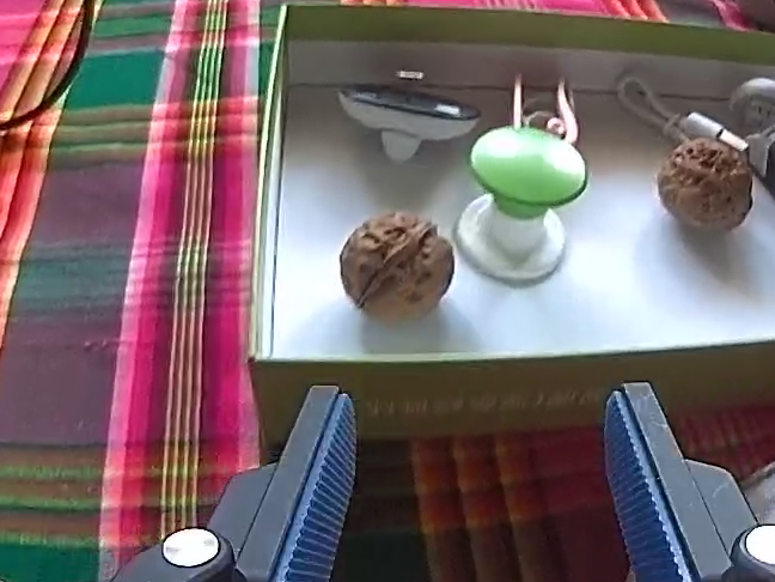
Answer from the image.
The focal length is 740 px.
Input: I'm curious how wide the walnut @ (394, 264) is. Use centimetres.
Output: 2.9 cm wide.
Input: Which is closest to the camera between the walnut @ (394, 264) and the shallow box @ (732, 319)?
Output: The walnut sits closer.
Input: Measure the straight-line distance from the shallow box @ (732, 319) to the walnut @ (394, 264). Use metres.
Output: About 0.106 m apart.
